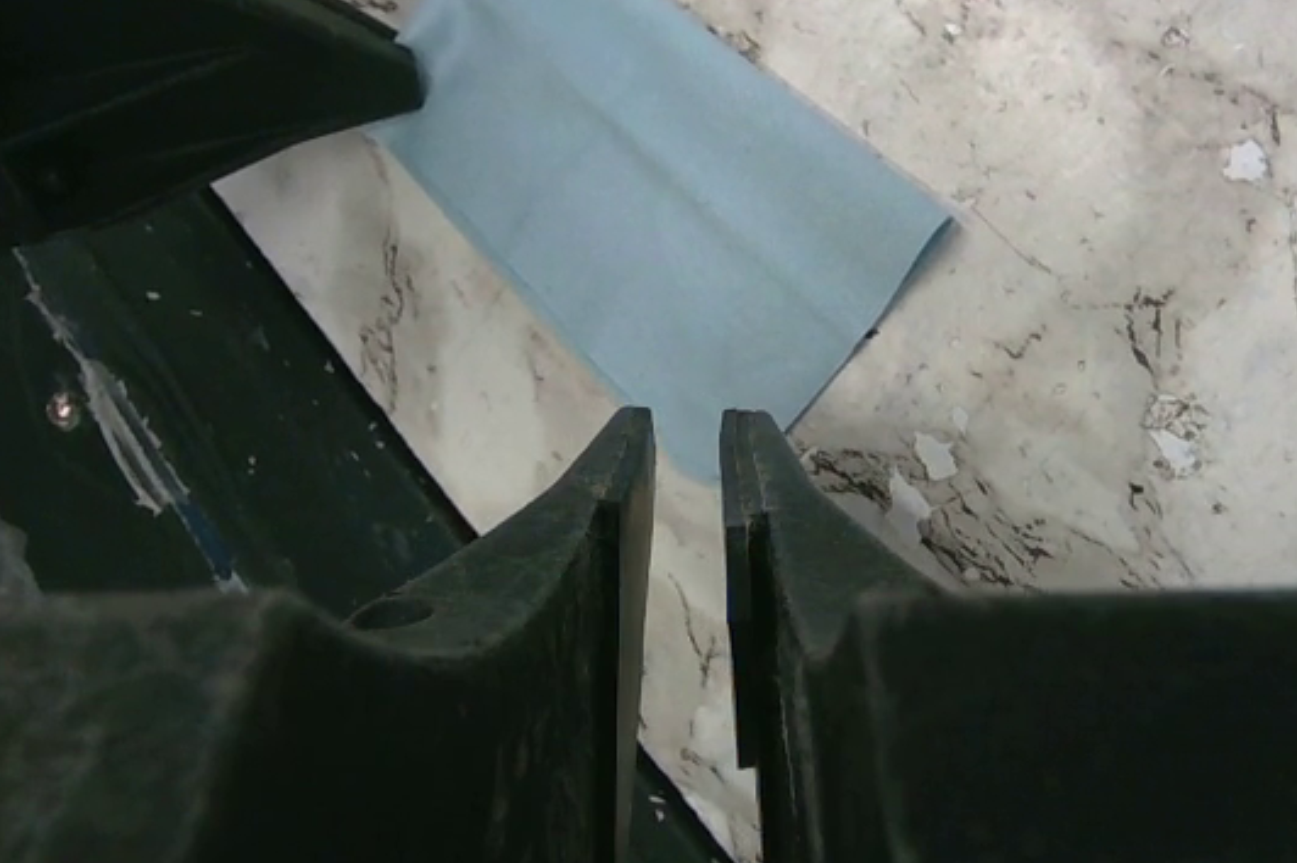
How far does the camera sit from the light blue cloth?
~186 millimetres
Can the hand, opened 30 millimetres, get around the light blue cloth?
No
